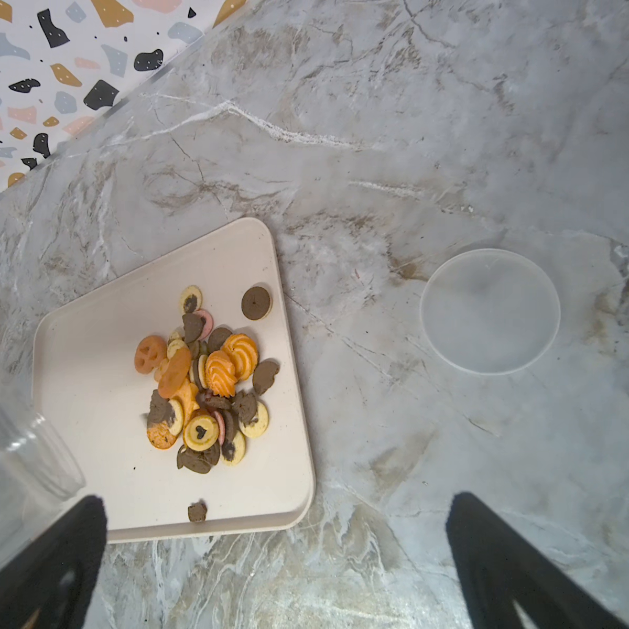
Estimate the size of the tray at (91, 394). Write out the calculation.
Physical span ≈ 27.5 cm
Opposite edges: (144, 265), (191, 535)
Apparent span = √((191 − 144)² + (535 − 265)²) = 274 px
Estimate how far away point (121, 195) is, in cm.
48.3
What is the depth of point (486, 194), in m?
0.27
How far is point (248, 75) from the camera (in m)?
0.41
